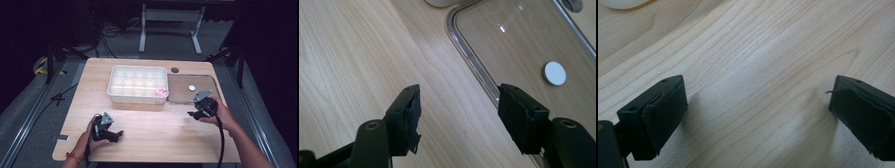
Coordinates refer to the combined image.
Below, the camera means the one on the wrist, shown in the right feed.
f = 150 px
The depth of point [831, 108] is 9.5 cm.
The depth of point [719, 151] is 8.7 cm.
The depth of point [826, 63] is 10.9 cm.
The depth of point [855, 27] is 12.3 cm.
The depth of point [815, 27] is 12.2 cm.
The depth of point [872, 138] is 6.1 cm.
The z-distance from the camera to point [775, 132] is 9.1 cm.
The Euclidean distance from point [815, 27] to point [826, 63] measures 3.3 cm.
